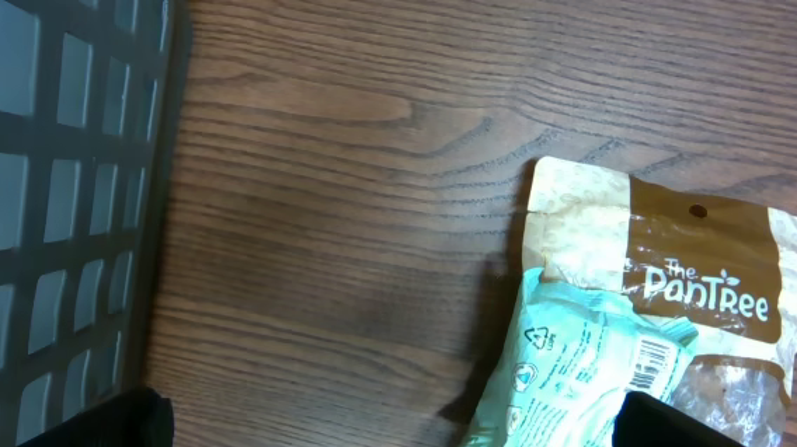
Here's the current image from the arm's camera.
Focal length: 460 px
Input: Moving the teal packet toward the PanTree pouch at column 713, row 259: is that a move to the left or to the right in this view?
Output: right
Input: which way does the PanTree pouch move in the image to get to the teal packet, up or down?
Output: down
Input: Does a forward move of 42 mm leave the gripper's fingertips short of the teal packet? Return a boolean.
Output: true
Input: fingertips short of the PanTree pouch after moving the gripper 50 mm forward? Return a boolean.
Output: true
